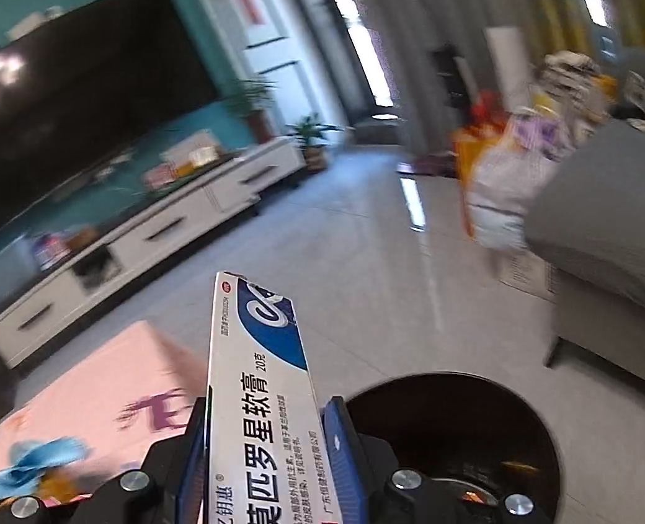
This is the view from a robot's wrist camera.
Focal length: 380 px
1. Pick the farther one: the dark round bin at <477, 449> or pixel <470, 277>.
Pixel <470, 277>.
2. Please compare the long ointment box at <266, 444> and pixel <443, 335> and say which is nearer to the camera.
The long ointment box at <266, 444>.
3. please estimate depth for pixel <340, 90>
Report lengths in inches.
~107.2 inches.
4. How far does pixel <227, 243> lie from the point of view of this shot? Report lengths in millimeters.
~2019 millimeters.
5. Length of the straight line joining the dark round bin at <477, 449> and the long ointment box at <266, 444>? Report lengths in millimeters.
~315 millimeters.
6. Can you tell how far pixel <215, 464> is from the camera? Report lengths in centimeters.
~8.4 centimeters.
